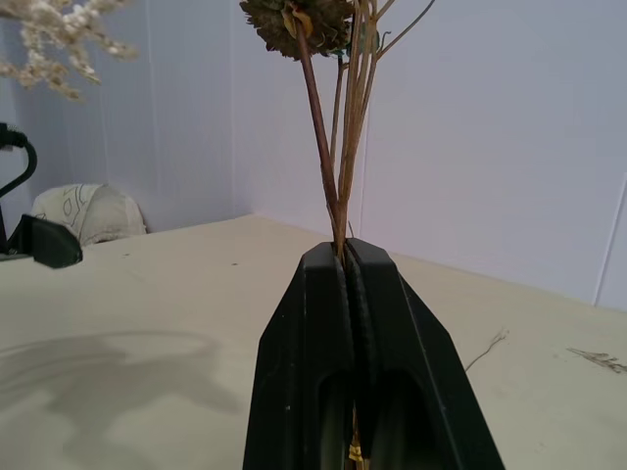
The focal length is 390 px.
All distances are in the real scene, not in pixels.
What is the direct line distance between pixel x=215, y=344 and pixel x=24, y=227? -> 228 mm
Estimate how far pixel x=356, y=243 lies from pixel x=303, y=268 in the physical scene. -> 18 mm
quick check: pixel x=298, y=294 or pixel x=24, y=227 closer to cam? -> pixel x=298, y=294
